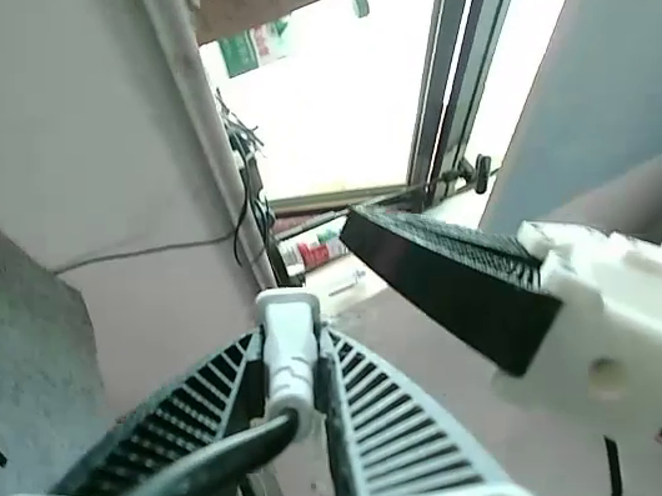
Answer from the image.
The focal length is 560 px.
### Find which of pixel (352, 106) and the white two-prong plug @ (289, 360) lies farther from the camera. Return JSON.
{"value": "pixel (352, 106)"}

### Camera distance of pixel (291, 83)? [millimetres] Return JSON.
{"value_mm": 1404}

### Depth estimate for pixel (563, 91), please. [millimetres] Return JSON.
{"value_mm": 1038}

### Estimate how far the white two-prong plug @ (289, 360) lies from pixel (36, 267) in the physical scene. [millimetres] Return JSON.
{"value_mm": 660}

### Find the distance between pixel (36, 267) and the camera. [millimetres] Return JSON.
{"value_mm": 680}

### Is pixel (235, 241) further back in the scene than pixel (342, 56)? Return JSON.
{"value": false}

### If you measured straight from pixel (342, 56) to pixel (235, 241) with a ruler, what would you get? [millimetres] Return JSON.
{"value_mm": 745}

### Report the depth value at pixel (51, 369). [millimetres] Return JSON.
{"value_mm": 577}

